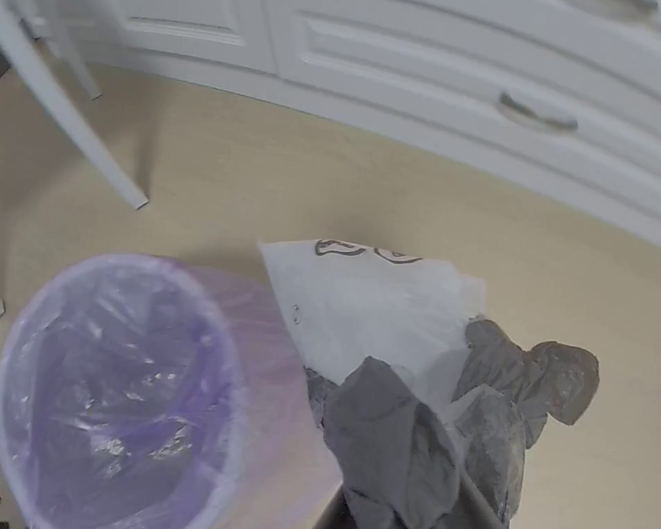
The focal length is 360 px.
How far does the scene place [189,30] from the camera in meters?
0.55

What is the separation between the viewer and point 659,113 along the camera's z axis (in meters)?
0.29

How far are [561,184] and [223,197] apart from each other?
1.779ft

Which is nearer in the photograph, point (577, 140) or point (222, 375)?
point (222, 375)

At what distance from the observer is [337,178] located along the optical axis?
0.57 metres

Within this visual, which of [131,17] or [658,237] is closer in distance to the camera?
[658,237]

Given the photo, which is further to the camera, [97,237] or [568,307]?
[97,237]

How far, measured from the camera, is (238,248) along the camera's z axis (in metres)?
0.54

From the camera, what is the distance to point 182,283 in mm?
258

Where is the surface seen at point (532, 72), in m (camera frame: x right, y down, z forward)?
(0.230, -0.229, 0.349)

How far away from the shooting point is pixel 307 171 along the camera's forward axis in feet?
1.92

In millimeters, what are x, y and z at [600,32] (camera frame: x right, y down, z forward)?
(263, -239, 258)

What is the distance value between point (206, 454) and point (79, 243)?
519 mm

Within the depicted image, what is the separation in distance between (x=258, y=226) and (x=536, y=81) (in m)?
0.43

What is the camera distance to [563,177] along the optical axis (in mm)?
471

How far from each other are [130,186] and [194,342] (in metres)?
0.39

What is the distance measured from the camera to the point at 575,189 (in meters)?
0.48

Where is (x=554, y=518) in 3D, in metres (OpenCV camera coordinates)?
(0.275, 0.336, 0.349)

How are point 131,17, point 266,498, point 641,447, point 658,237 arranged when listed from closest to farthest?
point 266,498 → point 641,447 → point 658,237 → point 131,17

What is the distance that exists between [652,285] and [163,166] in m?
0.87

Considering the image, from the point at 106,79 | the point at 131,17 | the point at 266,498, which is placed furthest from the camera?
the point at 106,79

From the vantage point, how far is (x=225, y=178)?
23.38 inches

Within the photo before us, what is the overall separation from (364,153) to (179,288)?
1.380 feet
